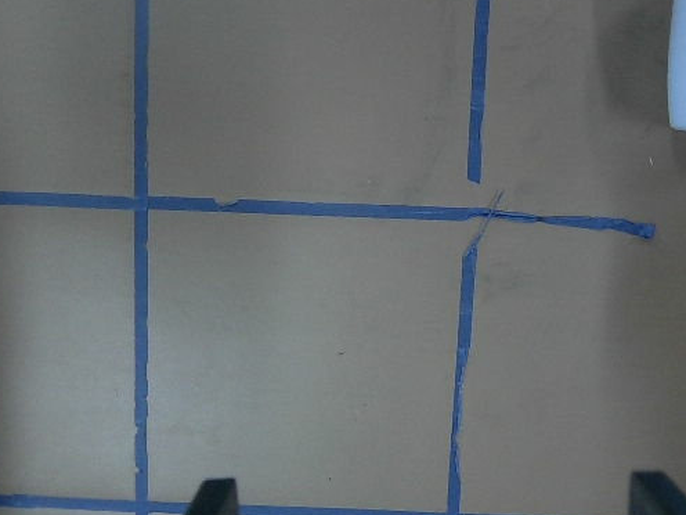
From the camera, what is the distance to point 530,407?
0.485 metres

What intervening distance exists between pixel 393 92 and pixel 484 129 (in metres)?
0.071

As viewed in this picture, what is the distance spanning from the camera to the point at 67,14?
0.470 meters

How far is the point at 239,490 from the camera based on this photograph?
20.02 inches

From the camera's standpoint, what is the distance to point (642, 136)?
455 millimetres

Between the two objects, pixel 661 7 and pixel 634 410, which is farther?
pixel 634 410

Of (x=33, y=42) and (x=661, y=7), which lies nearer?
(x=661, y=7)

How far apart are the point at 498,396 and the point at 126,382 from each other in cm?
28.5

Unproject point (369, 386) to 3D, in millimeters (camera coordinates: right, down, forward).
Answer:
(21, 99, 491)

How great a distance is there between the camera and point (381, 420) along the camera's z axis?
49.4 centimetres

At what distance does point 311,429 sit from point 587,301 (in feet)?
0.759

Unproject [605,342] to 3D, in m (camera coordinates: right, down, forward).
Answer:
(0.198, 0.064, 0.475)

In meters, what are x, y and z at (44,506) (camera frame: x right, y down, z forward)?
(-0.236, 0.197, 0.521)

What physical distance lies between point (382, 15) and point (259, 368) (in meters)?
0.275

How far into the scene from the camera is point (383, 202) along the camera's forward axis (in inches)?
18.60

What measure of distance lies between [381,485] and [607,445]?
0.586 ft

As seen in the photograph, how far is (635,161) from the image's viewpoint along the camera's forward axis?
0.457m

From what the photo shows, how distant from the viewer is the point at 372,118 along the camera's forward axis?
46.5 cm

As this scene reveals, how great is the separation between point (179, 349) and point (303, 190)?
15.4 centimetres

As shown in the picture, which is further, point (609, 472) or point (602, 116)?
point (609, 472)

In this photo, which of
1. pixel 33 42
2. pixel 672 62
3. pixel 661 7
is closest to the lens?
pixel 672 62

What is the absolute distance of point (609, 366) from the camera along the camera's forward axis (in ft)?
1.564

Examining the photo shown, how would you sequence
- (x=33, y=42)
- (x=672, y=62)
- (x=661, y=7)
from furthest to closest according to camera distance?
(x=33, y=42), (x=661, y=7), (x=672, y=62)
